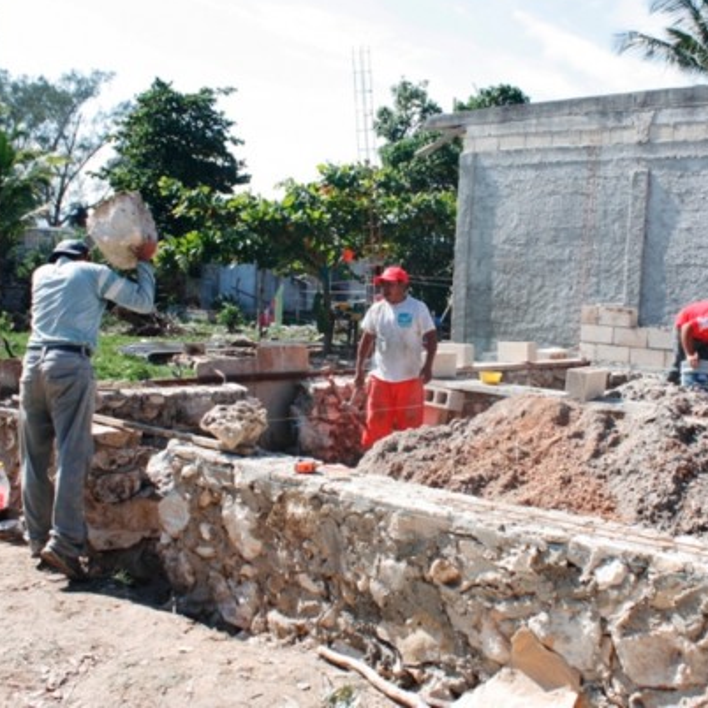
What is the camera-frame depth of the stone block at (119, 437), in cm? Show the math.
Opposite edges: (92, 435), (141, 434)
Actual size across the line of sight ~ 25.1 cm
Apparent size = sqrt((141 - 92)**2 + (435 - 434)**2) = 49 px
Focal length ~ 970 px
Depth = focal length * actual size / apparent size = 970 * 25.1 / 49 = 496.9 cm
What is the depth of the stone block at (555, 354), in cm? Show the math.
Opposite edges: (536, 354), (569, 352)
Actual size across the line of sight ~ 34.3 cm
Apparent size = sqrt((569 - 536)**2 + (354 - 352)**2) = 33 px
Depth = focal length * actual size / apparent size = 970 * 34.3 / 33 = 1008.2 cm
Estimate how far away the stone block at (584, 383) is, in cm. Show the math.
Opposite edges: (564, 383), (607, 383)
Actual size across the line of sight ~ 27.8 cm
Apparent size = 607 - 564 = 43 px
Depth = focal length * actual size / apparent size = 970 * 27.8 / 43 = 627.1 cm
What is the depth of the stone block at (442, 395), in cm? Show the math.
Opposite edges: (425, 389), (464, 401)
Actual size across the line of sight ~ 30.6 cm
Apparent size = sqrt((464 - 425)**2 + (401 - 389)**2) = 41 px
Depth = focal length * actual size / apparent size = 970 * 30.6 / 41 = 724.0 cm
